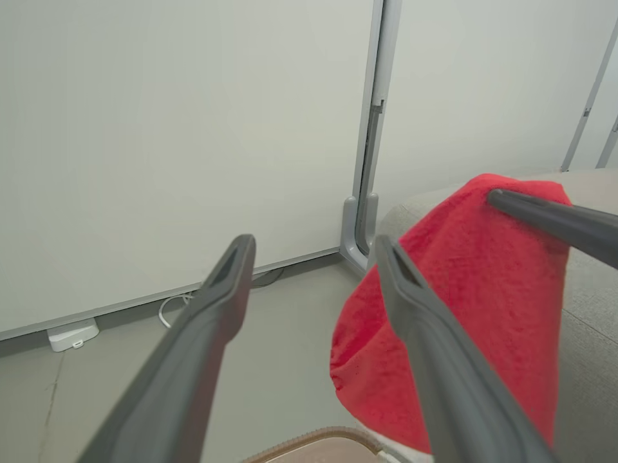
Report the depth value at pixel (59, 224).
Maybe 60.8 centimeters.

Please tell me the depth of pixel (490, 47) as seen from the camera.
85.9 centimeters, roughly.

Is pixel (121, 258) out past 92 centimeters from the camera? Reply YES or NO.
NO.

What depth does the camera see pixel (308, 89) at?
It's roughly 70.0 centimeters from the lens.

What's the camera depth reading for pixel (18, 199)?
Around 56.0 centimeters.

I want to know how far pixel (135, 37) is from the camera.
Close to 52.7 centimeters.

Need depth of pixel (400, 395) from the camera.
18.8 centimeters from the camera.

